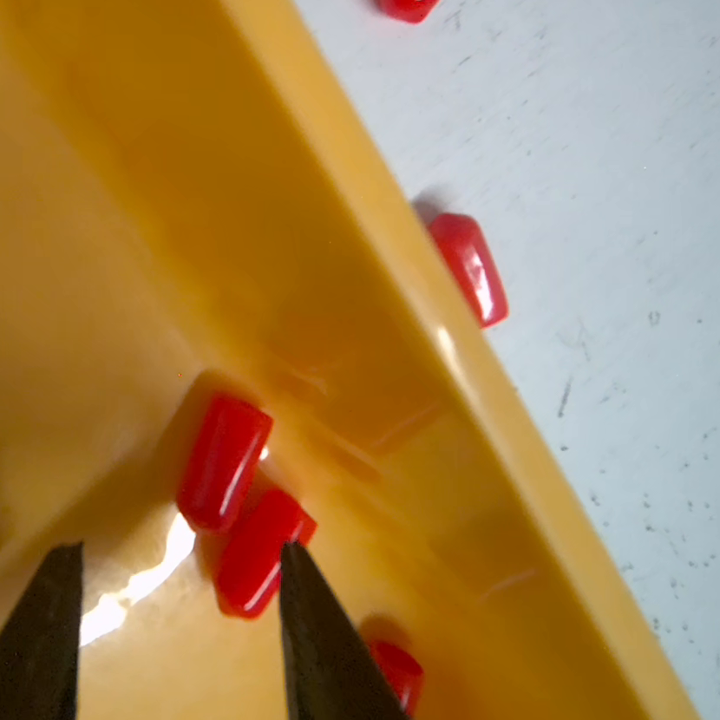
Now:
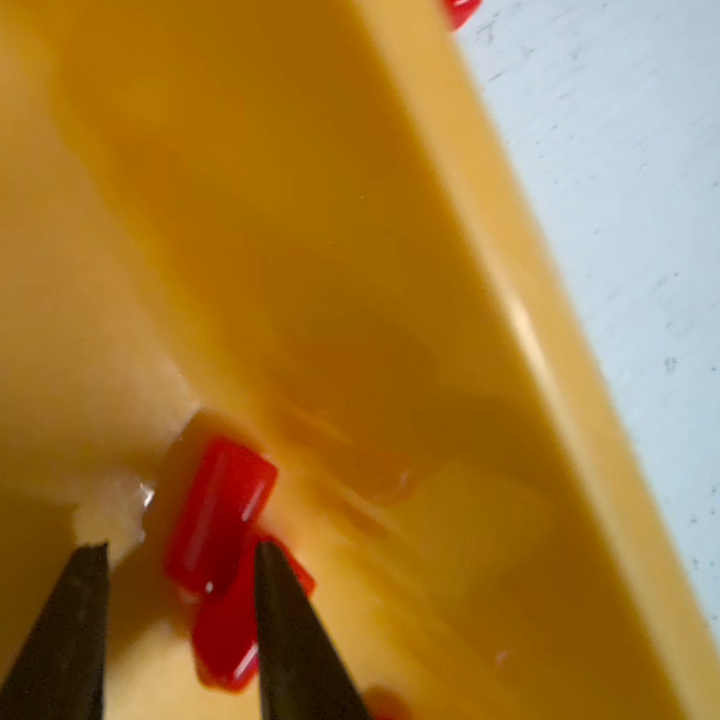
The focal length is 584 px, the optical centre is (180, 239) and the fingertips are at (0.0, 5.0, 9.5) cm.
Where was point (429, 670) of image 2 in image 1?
[424, 598]
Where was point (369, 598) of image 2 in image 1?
[363, 533]
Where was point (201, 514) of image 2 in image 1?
[207, 464]
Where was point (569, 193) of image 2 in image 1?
[542, 162]
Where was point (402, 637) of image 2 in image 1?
[396, 567]
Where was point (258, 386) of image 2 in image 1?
[253, 347]
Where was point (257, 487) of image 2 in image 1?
[253, 440]
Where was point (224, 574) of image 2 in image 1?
[230, 515]
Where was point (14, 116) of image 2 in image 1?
[30, 126]
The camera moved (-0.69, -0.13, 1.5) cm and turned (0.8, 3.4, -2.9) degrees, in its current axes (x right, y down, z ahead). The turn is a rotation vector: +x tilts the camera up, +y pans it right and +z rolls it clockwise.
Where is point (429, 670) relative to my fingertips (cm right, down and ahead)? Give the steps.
Same point in image 1: (424, 598)
Lens distortion: small
With the camera's turn undone = (424, 598) rotated by (-0.8, -3.4, 2.9) degrees = (368, 612)
Parallax in x = 368 − 429 = -61 px
Pixels from centre = 368 − 180 = 188 px
Depth = (focal length × move right − pixels from centre × move ahead) / parallax = (584 × (-0.69) − 188 × 1.5) / (-61) = (-402.96 − 282) / (-61) = -684.96 / (-61) = 11.2 cm
Right of the camera ≈ 4.8 cm
Down from the camera ≈ 7.8 cm
Offset = (right, down, depth) − fingertips = (4.8, 7.8, 11.2) − (0.0, 5.0, 9.5) = (4.8, 2.8, 1.7) cm
Between the fingers? no
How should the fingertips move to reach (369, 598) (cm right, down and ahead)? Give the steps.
Same point in image 1: (363, 533)
Lens distortion: small
With the camera's turn undone = (363, 533) rotated by (-0.8, -3.4, 2.9) degrees = (312, 546)
Parallax in x = 312 − 369 = -57 px
Pixels from centre = 312 − 180 = 132 px
Depth = (focal length × move right − pixels from centre × move ahead) / parallax = (584 × (-0.69) − 132 × 1.5) / (-57) = (-402.96 − 198) / (-57) = -600.96 / (-57) = 10.5 cm
Right of the camera ≈ 3.4 cm
Down from the camera ≈ 6.1 cm
Offset = (right, down, depth) − fingertips = (3.4, 6.1, 10.5) − (0.0, 5.0, 9.5) = (3.4, 1.1, 1.0) cm
Between the fingers? maybe
